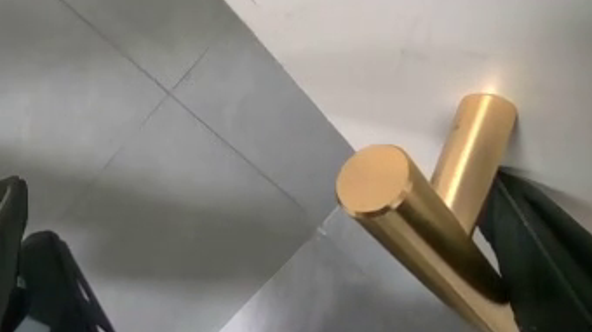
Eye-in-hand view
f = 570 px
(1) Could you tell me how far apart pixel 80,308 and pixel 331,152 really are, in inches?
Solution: ~15.5 in.
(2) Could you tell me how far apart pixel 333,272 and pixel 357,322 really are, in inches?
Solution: ~3.3 in.
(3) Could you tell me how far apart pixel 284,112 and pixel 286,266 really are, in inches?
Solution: ~11.1 in.
